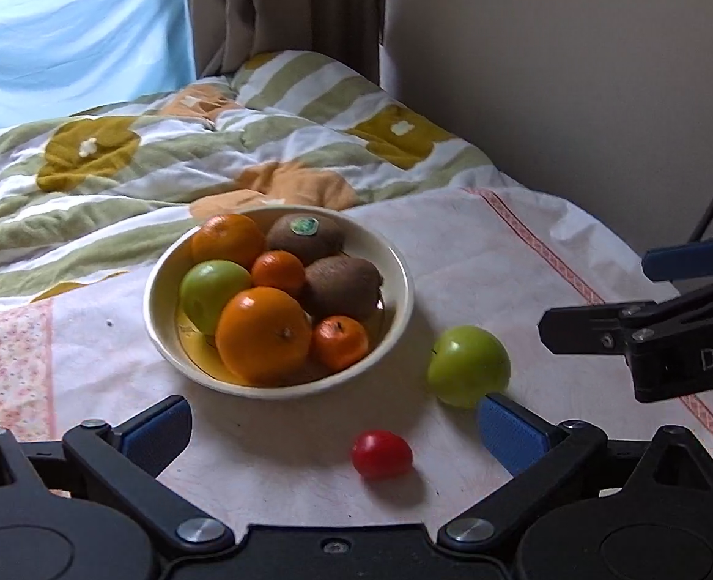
**Tell me how far into the scene the point at [60, 156] sits, measured from the camera. Reply in plain English.**
Estimated at 82.5 centimeters.

**Which of the point at [597, 24] and the point at [578, 199] is the camera farther from? Reply in plain English.**
Farther: the point at [578, 199]

**What is the depth value of the point at [529, 221]? Reply in plain English.**
Maybe 46.3 centimeters.

**The point at [46, 327] vs the point at [349, 460], which is nearer the lens? Reply in plain English.**
That would be the point at [349, 460].

